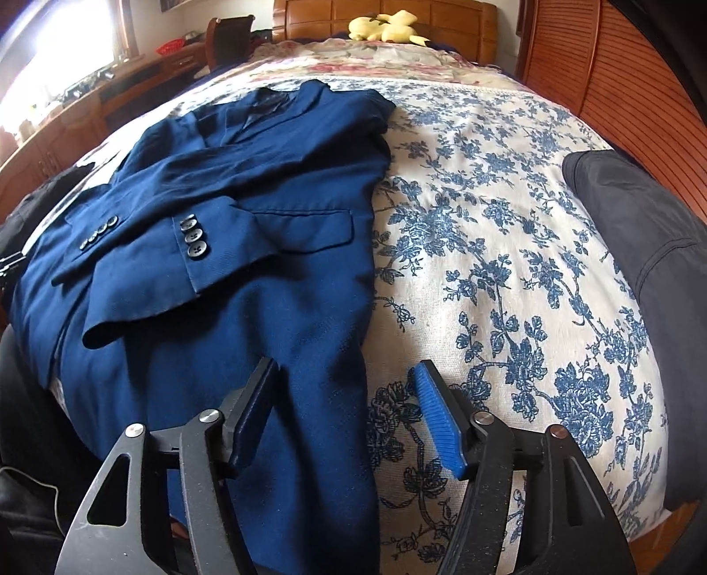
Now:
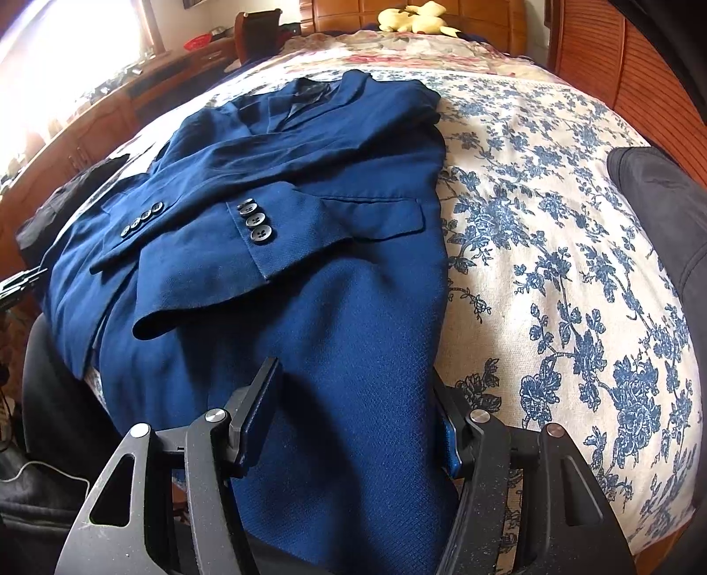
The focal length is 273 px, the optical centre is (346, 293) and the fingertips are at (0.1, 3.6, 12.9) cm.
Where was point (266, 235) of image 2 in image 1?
[201, 251]
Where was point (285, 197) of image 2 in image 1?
[222, 213]
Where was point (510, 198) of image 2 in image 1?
[452, 207]
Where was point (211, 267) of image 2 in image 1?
[151, 281]
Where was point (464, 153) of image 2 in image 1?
[409, 162]
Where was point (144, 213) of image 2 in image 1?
[101, 227]
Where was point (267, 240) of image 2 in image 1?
[201, 255]
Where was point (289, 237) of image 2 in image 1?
[221, 253]
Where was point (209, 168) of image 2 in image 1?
[160, 182]
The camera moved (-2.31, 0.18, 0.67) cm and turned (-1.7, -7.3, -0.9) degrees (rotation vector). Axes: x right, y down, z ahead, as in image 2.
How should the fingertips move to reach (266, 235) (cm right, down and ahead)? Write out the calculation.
Match in image 1: (201, 251)
Lens distortion: too large to triangulate
Estimated depth ≈ 15.6 cm
Right of the camera ≈ -4.8 cm
Down from the camera ≈ -3.4 cm
Offset = (right, down, depth) − fingertips = (-4.8, -3.4, 15.6) − (0.1, 3.6, 12.9) = (-4.9, -7.0, 2.7) cm
Between the fingers? no
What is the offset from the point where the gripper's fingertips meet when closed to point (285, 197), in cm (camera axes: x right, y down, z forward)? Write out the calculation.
Match in image 1: (222, 213)
Lens distortion: too large to triangulate
Estimated depth ≈ 17.7 cm
Right of the camera ≈ -4.2 cm
Down from the camera ≈ -6.6 cm
Offset = (right, down, depth) − fingertips = (-4.2, -6.6, 17.7) − (0.1, 3.6, 12.9) = (-4.3, -10.2, 4.8) cm
Between the fingers? no
